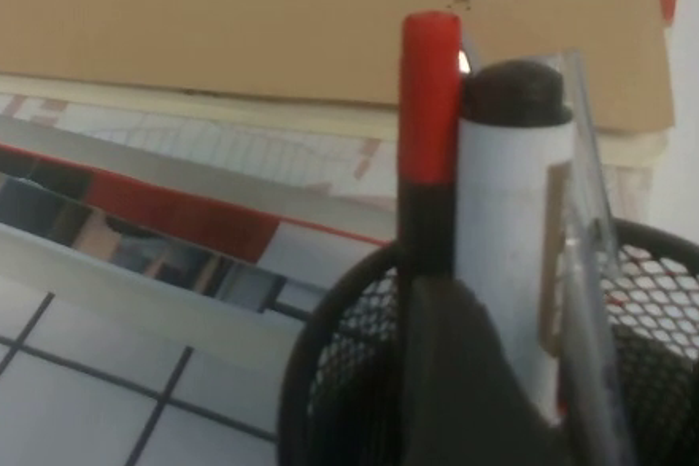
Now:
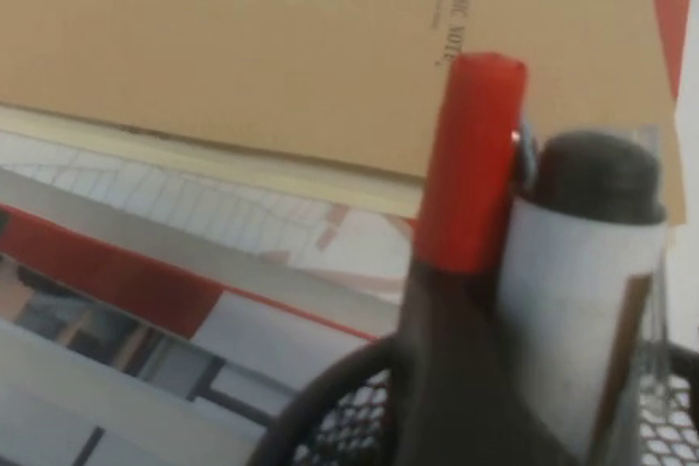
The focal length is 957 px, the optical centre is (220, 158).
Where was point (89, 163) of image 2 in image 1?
[156, 124]
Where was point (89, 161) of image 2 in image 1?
[156, 122]
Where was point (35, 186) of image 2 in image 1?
[113, 148]
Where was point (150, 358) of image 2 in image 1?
[223, 282]
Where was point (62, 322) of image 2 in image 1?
[148, 258]
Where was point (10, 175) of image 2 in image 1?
[91, 141]
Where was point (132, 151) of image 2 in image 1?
[191, 111]
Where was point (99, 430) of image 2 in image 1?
[189, 348]
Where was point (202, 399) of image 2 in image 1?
[270, 311]
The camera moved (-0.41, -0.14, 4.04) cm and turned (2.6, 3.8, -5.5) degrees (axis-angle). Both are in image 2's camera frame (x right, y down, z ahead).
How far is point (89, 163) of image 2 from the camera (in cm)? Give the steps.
In image 1: (156, 124)
Lens distortion: small
Without the rotation = (156, 124) rotated by (-2.6, -3.8, 5.5) degrees = (94, 158)
Parallax in x = 94 - 89 = 5 px, too small to triangulate
Depth by eye ≈ 23.2 cm
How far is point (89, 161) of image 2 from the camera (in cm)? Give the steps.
In image 1: (156, 122)
Lens distortion: small
Without the rotation = (156, 122) rotated by (-2.6, -3.8, 5.5) degrees = (94, 156)
Parallax in x = 94 - 89 = 5 px, too small to triangulate
Depth by eye ≈ 23.2 cm
